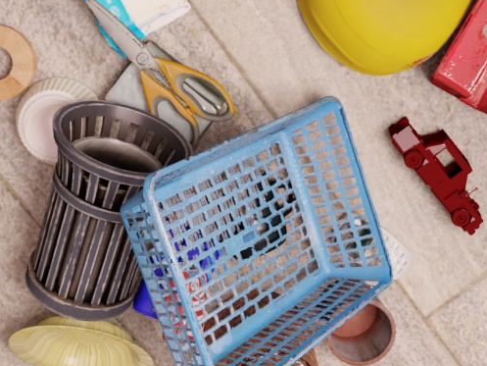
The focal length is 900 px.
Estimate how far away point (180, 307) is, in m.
1.080
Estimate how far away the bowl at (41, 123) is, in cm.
113.2
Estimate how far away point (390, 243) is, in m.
1.197
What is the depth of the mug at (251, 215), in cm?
117.0
